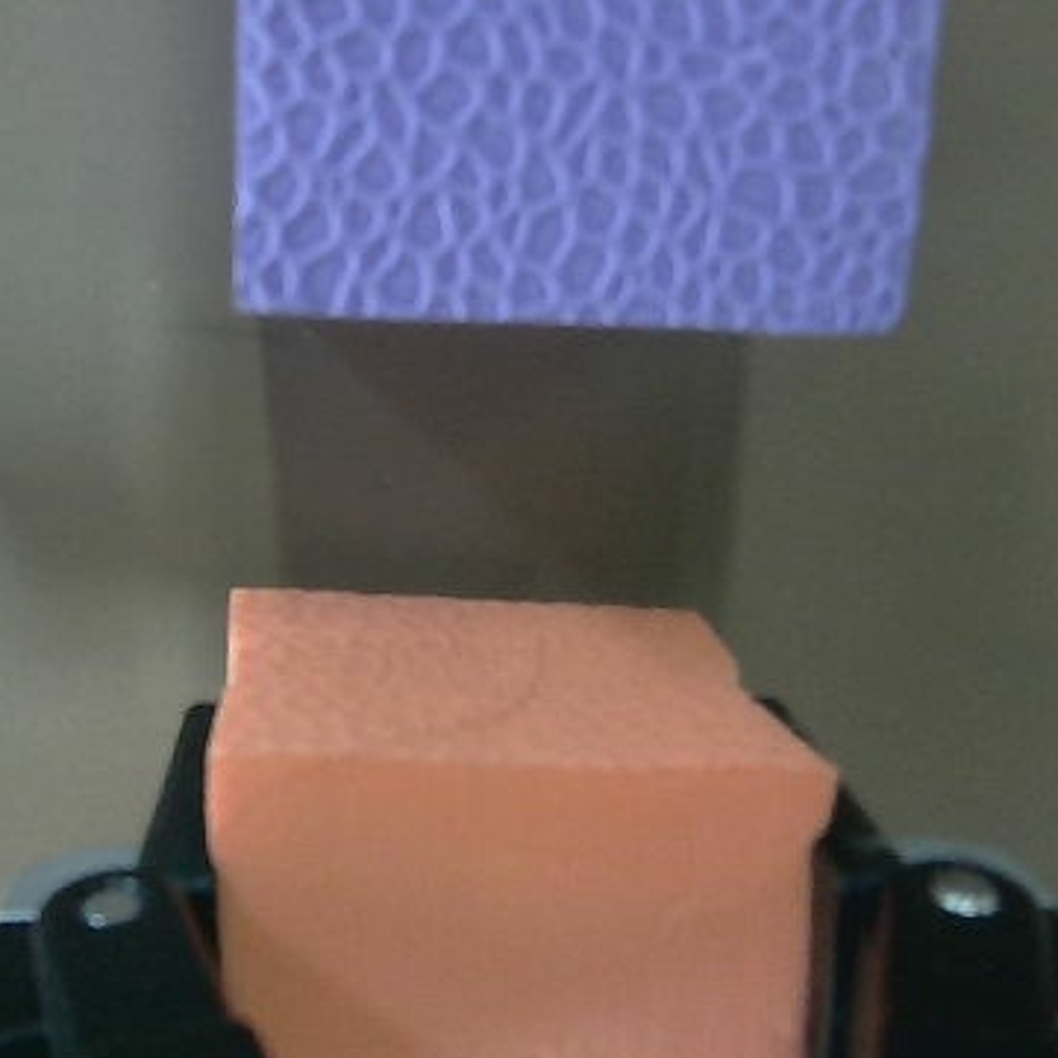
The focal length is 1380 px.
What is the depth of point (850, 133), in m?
0.112
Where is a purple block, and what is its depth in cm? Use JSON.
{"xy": [592, 1], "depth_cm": 10.9}
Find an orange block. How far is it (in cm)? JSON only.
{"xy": [515, 830], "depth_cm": 11.5}
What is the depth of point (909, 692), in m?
0.194
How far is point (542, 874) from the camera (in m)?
0.115
